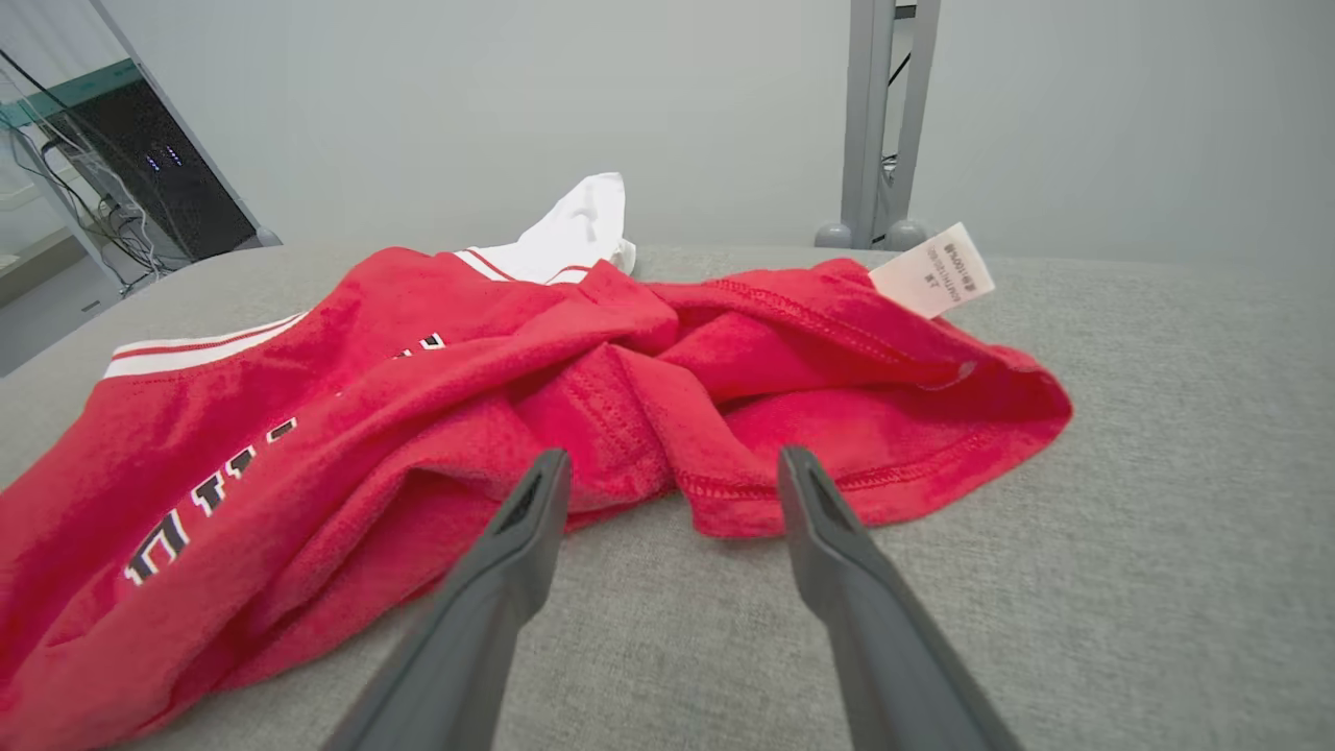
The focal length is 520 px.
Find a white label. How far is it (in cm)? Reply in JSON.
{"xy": [933, 277], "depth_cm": 16.6}
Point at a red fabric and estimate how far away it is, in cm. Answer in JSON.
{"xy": [655, 377], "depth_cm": 14.7}
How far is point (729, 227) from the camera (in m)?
0.594
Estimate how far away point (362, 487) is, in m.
0.131
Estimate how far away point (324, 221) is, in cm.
82.9
